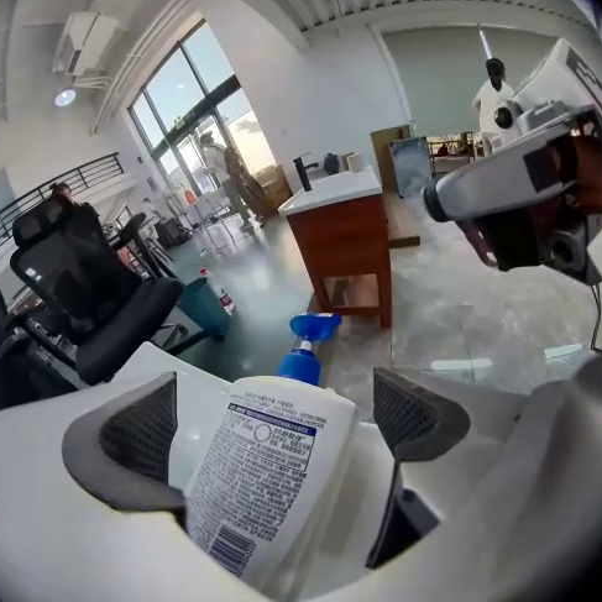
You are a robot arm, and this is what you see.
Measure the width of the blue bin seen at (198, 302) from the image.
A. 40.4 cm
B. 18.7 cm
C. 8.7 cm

B.

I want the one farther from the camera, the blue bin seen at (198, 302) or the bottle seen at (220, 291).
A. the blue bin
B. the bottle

B.

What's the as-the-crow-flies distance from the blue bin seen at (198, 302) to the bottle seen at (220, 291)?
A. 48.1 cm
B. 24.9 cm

B.

